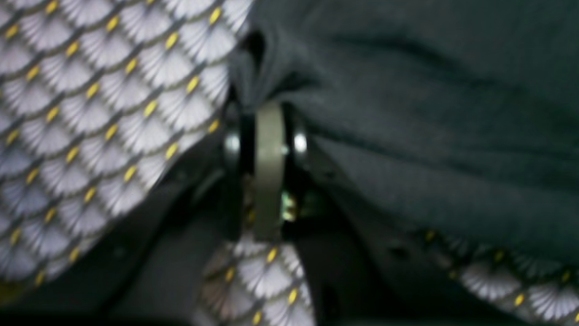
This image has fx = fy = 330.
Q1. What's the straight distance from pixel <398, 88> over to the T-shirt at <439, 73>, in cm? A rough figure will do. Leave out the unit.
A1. 2

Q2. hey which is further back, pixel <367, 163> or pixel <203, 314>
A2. pixel <203, 314>

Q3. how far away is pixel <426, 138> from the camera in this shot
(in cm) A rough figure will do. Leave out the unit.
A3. 18

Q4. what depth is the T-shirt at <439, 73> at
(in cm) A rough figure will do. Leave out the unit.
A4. 18

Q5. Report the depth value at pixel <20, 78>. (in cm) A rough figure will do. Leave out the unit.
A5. 18

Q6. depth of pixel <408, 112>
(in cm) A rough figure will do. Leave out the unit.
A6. 18

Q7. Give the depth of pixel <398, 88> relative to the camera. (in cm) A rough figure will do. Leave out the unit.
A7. 18

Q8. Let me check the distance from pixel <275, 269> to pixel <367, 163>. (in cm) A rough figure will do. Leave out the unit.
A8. 8

